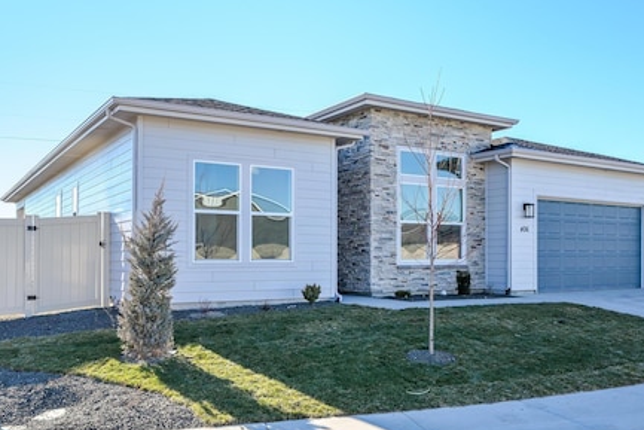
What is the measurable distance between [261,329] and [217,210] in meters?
3.25

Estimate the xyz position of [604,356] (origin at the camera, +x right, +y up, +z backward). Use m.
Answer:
(4.14, -2.07, -7.95)

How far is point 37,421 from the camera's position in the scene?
17.6 feet

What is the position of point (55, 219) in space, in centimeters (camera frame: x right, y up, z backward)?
(-502, -10, -1126)

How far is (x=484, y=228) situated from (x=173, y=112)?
8.49m

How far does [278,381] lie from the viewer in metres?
6.39

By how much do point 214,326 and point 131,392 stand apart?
296 cm

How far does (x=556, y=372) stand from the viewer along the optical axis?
7035mm

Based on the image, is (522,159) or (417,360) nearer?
(417,360)

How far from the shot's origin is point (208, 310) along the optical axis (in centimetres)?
1065

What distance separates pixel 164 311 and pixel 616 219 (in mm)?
14025

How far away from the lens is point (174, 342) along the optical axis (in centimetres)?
813

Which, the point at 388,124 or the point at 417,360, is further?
the point at 388,124

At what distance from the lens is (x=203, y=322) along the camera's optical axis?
9.38 meters

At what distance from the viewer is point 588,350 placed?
820 centimetres

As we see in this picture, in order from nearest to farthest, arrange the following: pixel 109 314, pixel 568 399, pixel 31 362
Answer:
pixel 568 399 → pixel 31 362 → pixel 109 314

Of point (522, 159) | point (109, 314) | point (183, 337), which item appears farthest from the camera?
point (522, 159)

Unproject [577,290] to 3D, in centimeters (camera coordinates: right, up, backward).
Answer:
(710, -210, -1519)

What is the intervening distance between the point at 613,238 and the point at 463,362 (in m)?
11.2

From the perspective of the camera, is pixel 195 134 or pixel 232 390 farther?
pixel 195 134

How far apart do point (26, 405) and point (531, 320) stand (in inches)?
311

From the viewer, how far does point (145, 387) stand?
6.20 m

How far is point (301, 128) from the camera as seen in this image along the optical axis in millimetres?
11715
